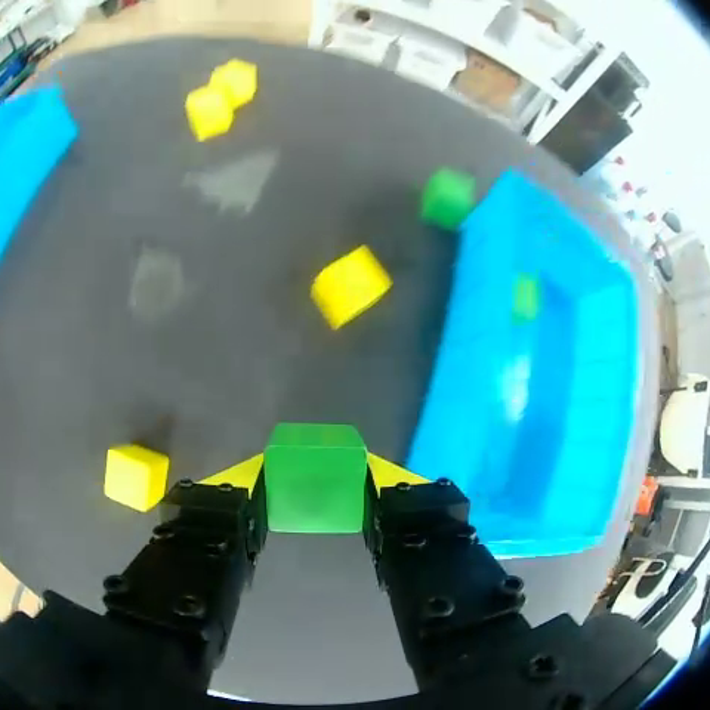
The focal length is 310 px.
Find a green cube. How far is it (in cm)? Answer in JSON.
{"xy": [314, 462], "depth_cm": 9.9}
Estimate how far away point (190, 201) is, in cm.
20.1
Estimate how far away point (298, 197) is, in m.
0.211
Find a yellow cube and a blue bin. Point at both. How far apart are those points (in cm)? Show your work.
Yellow cube: at (354, 281), depth ≈ 17.2 cm
Blue bin: at (528, 413), depth ≈ 20.3 cm
Offset across the image ≈ 16.7 cm
Depth offset = 20.3 − 17.2 = 3.1 cm
Distance = √(offset across the image² + depth offset²) = √(16.7² + 3.1²) = 17.0 cm
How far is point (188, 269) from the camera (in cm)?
19.3
